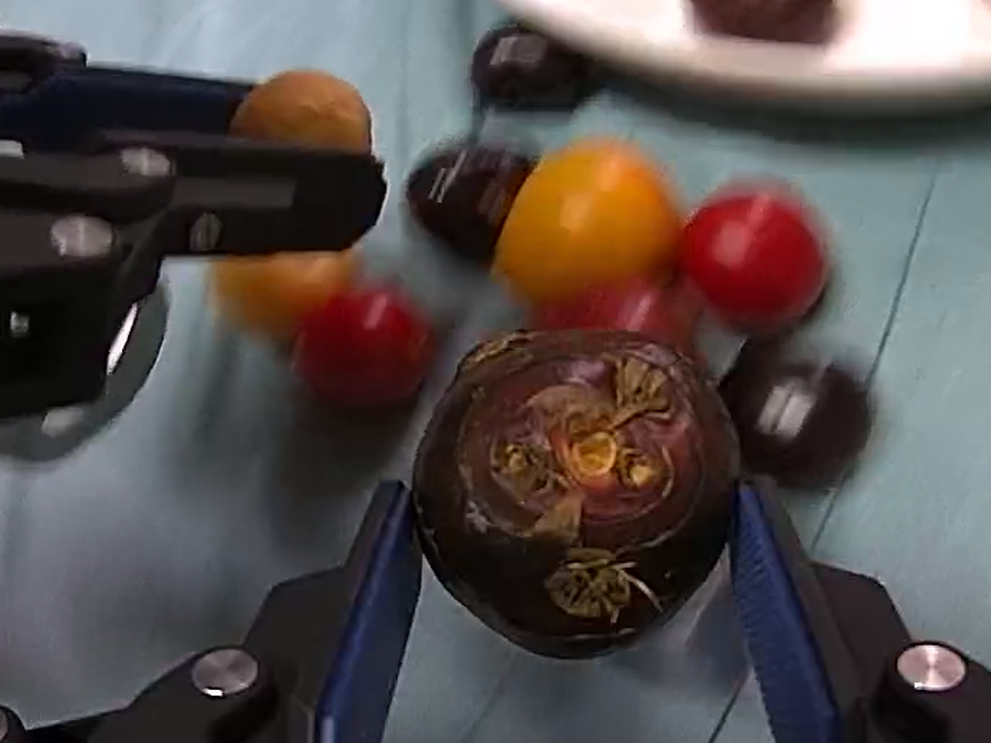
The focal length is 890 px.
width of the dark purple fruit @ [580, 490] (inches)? 1.7 in
